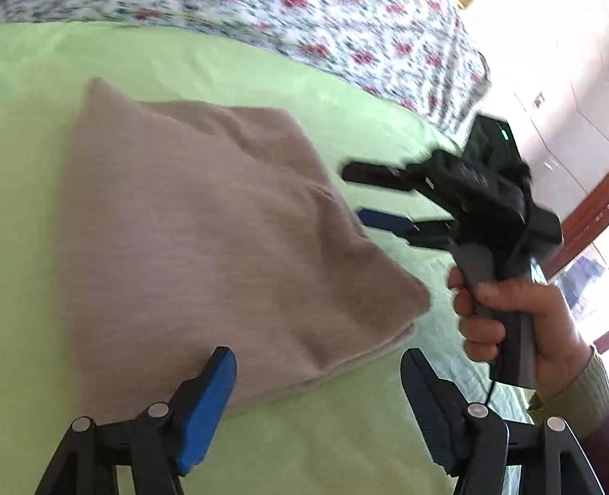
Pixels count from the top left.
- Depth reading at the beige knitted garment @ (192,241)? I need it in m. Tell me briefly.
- Maybe 0.161 m.
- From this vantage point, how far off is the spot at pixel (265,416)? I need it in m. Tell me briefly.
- It's about 0.149 m away.
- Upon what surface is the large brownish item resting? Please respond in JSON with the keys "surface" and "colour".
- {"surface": "fabric sheet", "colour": "light green"}
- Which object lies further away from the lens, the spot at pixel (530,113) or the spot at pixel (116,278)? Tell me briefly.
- the spot at pixel (530,113)
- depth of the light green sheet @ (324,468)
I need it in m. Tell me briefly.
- Maybe 0.138 m.
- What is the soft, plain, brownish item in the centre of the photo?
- A piece of folded cloth
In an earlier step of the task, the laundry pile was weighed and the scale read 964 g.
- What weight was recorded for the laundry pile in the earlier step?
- 964 g
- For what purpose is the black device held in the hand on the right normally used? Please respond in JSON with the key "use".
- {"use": "gripping and picking up objects"}
